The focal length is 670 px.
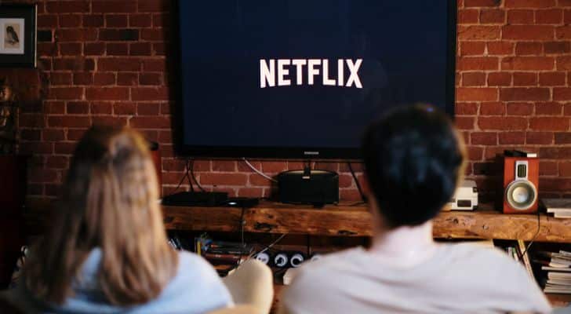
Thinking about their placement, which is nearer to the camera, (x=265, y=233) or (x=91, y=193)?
(x=91, y=193)

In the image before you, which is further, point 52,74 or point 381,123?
point 52,74

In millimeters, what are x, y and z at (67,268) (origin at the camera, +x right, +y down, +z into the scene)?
(-445, 228, 1379)

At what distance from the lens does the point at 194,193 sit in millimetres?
3754

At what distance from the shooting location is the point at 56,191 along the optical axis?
4.07 meters

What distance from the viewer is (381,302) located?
129 cm

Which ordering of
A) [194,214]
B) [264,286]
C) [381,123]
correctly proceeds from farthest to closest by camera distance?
[194,214] → [264,286] → [381,123]

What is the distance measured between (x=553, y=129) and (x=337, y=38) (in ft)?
4.11

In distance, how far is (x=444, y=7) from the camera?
3.53 metres

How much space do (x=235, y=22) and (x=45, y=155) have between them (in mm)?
1421

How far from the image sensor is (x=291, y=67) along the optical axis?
369cm

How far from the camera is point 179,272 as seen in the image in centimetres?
145

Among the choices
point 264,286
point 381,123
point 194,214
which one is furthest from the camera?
point 194,214

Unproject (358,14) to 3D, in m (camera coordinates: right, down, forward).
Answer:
(0.39, -0.76, 3.60)

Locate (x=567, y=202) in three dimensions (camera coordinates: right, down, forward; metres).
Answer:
(1.44, 0.23, 3.44)

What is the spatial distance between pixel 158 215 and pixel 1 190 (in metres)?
2.65

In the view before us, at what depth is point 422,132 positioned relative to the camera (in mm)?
1257

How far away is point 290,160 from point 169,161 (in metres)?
0.72

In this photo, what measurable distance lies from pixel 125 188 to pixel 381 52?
97.4 inches

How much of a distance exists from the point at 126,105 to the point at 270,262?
1.24 meters

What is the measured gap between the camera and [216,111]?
12.5ft

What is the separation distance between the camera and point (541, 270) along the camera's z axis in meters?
3.45

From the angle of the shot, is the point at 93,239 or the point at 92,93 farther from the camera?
the point at 92,93
